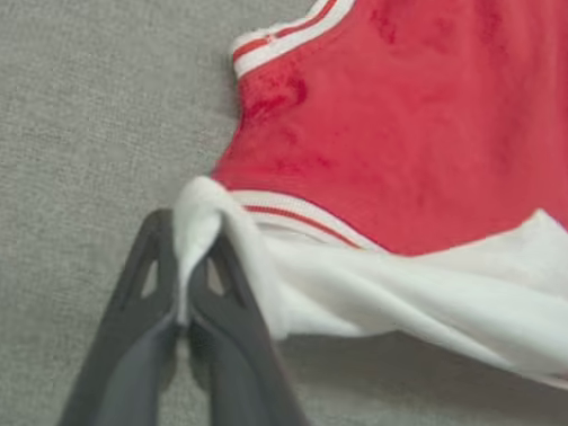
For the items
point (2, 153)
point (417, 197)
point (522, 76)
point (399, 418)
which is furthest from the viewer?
point (522, 76)

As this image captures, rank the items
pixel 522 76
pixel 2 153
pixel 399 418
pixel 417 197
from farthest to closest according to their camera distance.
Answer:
pixel 522 76 → pixel 417 197 → pixel 399 418 → pixel 2 153

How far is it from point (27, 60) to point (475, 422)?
201 mm

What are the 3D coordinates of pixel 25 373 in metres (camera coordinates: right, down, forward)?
(-0.072, 0.046, 0.145)

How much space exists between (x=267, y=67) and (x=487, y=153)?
105 millimetres

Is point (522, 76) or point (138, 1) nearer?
point (138, 1)

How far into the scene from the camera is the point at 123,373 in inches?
2.68

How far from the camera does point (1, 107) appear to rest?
6.53 inches

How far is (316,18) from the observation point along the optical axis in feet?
0.806

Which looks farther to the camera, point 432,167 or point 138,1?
point 432,167

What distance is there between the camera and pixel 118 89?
0.189 meters

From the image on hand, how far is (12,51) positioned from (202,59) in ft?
0.236

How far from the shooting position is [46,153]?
0.550 ft

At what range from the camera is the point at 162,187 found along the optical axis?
7.20 inches

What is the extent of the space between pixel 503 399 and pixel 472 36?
17.1cm

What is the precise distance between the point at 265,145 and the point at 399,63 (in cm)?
8.8

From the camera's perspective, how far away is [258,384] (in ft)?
0.234

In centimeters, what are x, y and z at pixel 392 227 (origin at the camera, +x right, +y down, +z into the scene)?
(3.7, 0.5, 20.9)

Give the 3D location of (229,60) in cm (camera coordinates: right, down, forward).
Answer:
(-2.2, -6.1, 21.8)

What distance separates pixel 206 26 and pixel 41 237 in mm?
112

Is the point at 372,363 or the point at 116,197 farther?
the point at 372,363

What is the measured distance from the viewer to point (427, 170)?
9.12 inches

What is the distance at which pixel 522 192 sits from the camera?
252 millimetres
